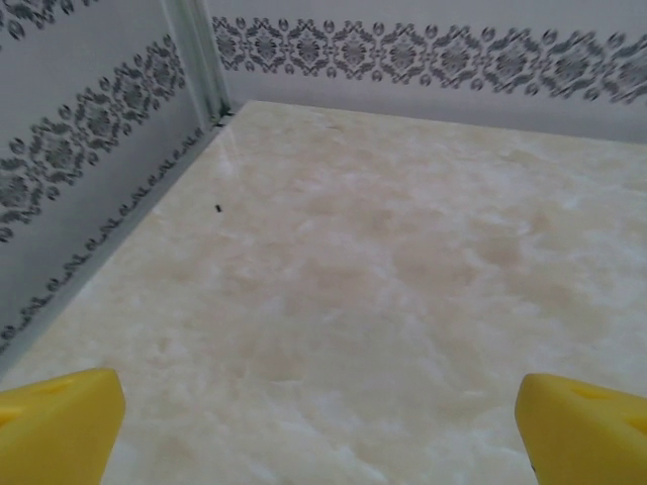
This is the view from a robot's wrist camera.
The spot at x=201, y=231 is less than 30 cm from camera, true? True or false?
False
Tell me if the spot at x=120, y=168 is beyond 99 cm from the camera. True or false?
False
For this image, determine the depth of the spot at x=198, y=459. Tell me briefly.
25.9 cm.
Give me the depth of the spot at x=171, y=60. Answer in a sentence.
Its depth is about 47.1 cm.
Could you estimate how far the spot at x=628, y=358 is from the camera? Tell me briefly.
About 27.9 cm.
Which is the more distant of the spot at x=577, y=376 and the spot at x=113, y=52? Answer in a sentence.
The spot at x=113, y=52 is more distant.
